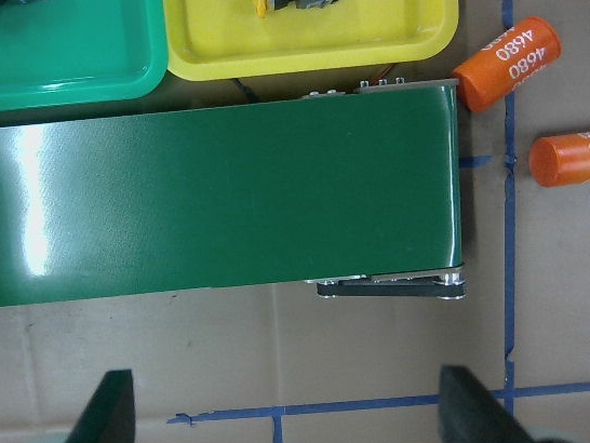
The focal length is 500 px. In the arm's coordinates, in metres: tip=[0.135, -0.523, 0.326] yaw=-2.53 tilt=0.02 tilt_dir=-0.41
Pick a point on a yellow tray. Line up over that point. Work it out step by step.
Yellow tray: at (397, 14)
Where the gripper would land: (265, 244)
Gap right in the image ≈ 0.126 m
Gap up in the image ≈ 0.200 m
Image right, in the arm's axes = (cos(yaw), sin(yaw)) = (cos(-2.53), sin(-2.53)) = (-0.819, -0.574)
Image up, in the arm's axes = (-sin(yaw), cos(yaw)) = (0.574, -0.819)
Move = gap right * image right + gap up * image up = 0.126 * (-0.819, -0.574) + 0.200 * (0.574, -0.819) = (0.012, -0.236) m
New position = tip + move = (0.135, -0.523) + (0.012, -0.236) = (0.147, -0.759) m
Length of the move = sqrt(0.012^2 + (-0.236)^2) = 0.236 m
Already lined up (within 0.02 m)? 0.236 >= 0.02, so no
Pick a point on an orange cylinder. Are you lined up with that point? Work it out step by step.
Orange cylinder: at (531, 45)
Where the gripper would land: (265, 244)
Gap right in the image ≈ 0.227 m
Gap up in the image ≈ 0.161 m
Image right, in the arm's axes = (cos(yaw), sin(yaw)) = (cos(-2.53), sin(-2.53)) = (-0.819, -0.574)
Image up, in the arm's axes = (-sin(yaw), cos(yaw)) = (0.574, -0.819)
Move = gap right * image right + gap up * image up = 0.227 * (-0.819, -0.574) + 0.161 * (0.574, -0.819) = (-0.093, -0.262) m
New position = tip + move = (0.135, -0.523) + (-0.093, -0.262) = (0.042, -0.785) m
Length of the move = sqrt((-0.093)^2 + (-0.262)^2) = 0.278 m
Lined up (within 0.02 m)? 0.278 >= 0.02, so no
